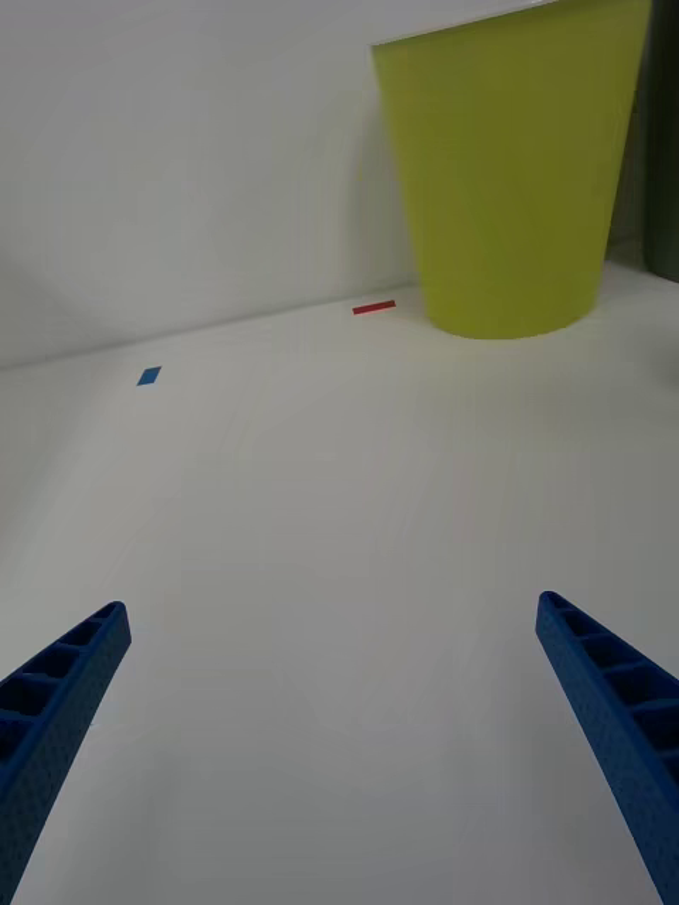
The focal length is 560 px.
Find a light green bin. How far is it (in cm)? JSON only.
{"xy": [507, 170], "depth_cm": 39.6}
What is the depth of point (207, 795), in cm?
22.0
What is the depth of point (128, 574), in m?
0.335
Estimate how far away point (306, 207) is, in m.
0.571
